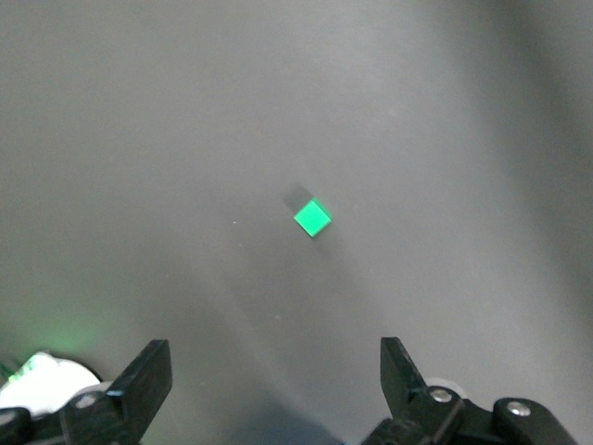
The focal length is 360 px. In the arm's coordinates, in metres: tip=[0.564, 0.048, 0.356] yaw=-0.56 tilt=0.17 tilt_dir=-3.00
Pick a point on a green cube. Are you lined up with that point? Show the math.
Green cube: pixel (313, 217)
Where the gripper would land: (322, 225)
Offset right in the picture ≈ -0.012 m
Offset up in the picture ≈ 0.011 m
Picture right, in the arm's axes = (cos(yaw), sin(yaw)) = (cos(-0.56), sin(-0.56)) = (0.847, -0.531)
Picture up, in the arm's axes = (-sin(yaw), cos(yaw)) = (0.531, 0.847)
Move = offset right × picture right + offset up × picture up = -0.012 × (0.847, -0.531) + 0.011 × (0.531, 0.847) = (-0.004, 0.016) m
New position = tip + move = (0.564, 0.048) + (-0.004, 0.016) = (0.560, 0.064) m
Length of the move = √((-0.004)² + 0.016²) = 0.016 m
Lined up (within 0.02 m)? 0.016 < 0.02, so yes
